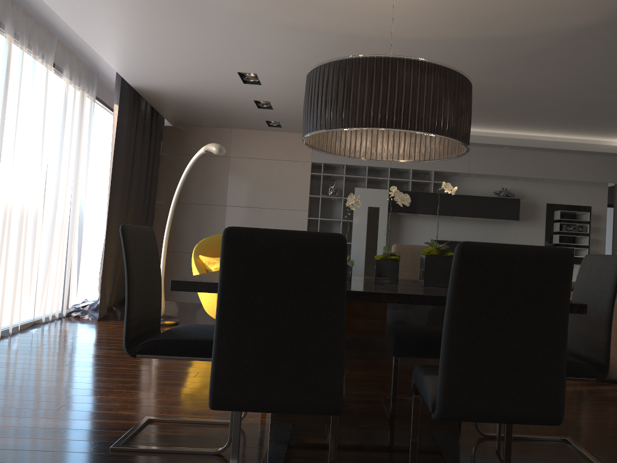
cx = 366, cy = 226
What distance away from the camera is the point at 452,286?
1622 mm

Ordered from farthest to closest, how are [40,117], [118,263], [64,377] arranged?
[118,263]
[40,117]
[64,377]

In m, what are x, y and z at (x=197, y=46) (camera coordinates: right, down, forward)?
(-1.40, -1.49, 4.38)

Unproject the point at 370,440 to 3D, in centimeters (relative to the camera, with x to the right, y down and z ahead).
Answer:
(1, 99, 245)

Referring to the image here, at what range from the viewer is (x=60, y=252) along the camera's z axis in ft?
17.7

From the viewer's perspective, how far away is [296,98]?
227 inches

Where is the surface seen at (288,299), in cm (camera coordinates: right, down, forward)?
(-24, 22, 159)

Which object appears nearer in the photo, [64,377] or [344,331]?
[344,331]

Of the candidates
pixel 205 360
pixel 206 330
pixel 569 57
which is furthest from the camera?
pixel 569 57

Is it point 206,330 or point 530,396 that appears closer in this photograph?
point 530,396

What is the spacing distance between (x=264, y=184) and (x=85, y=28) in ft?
11.7

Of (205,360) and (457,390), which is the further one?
(205,360)

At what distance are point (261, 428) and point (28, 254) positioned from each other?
332 centimetres

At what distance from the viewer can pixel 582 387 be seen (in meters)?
3.91

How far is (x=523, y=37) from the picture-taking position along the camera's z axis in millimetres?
3804

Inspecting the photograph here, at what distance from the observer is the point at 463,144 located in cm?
237

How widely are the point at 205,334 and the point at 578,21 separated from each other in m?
3.02

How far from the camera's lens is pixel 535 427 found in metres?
2.91

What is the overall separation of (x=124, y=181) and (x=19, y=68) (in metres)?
1.92

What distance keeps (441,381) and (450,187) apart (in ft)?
3.44

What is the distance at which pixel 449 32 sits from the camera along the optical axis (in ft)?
12.5

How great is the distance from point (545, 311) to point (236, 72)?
13.7ft

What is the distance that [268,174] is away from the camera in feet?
24.7
